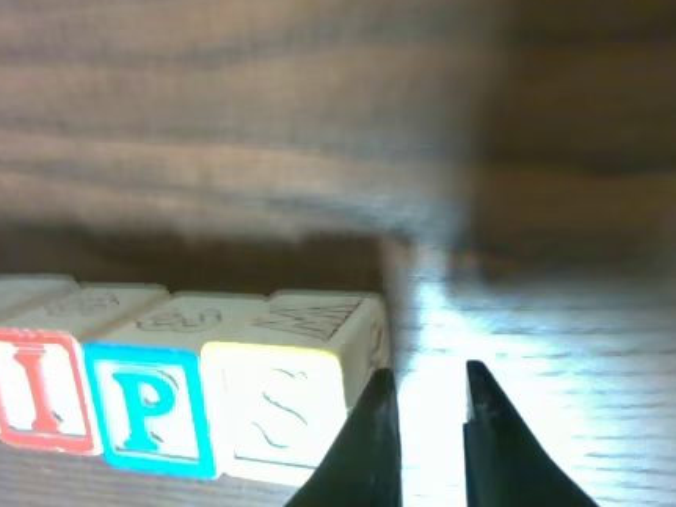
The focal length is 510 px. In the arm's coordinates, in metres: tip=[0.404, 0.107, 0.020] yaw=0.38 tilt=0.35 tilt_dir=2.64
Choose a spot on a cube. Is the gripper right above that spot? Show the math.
Cube: pixel (143, 368)
Spot straight below the gripper: (441, 350)
Offset right in the picture: about -0.057 m
Offset up in the picture: about 0.002 m
Picture right, in the arm's axes = (cos(yaw), sin(yaw)) = (cos(0.38), sin(0.38)) = (0.929, 0.371)
Picture up, in the arm's axes = (-sin(yaw), cos(yaw)) = (-0.371, 0.929)
Move = offset right * picture right + offset up * picture up = -0.057 * (0.929, 0.371) + 0.002 * (-0.371, 0.929) = (-0.054, -0.019) m
New position = tip + move = (0.404, 0.107) + (-0.054, -0.019) = (0.350, 0.088) m
Distance to move = sqrt((-0.054)^2 + (-0.019)^2) = 0.057 m
Lined up (within 0.02 m)? 0.057 >= 0.02, so no
